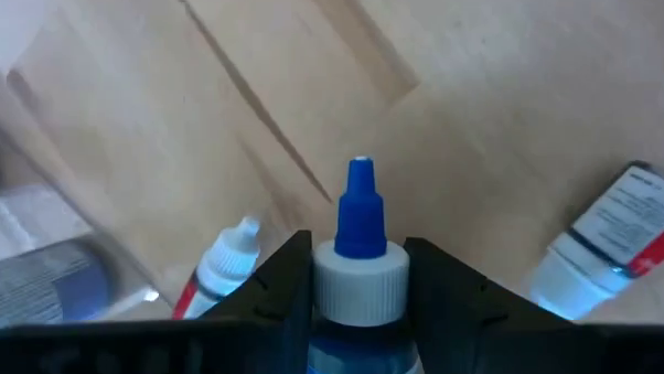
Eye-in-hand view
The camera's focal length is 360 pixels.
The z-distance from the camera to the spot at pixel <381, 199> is 9.0 cm.
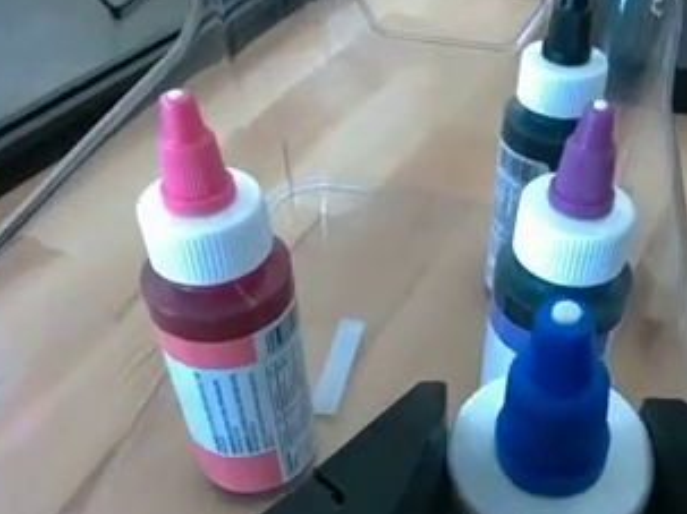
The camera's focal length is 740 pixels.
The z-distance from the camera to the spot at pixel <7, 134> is 36.6 cm.
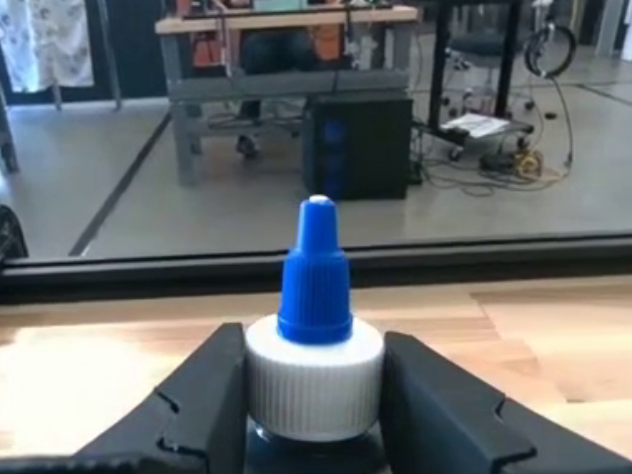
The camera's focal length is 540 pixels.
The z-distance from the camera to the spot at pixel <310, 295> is 9.7 cm.
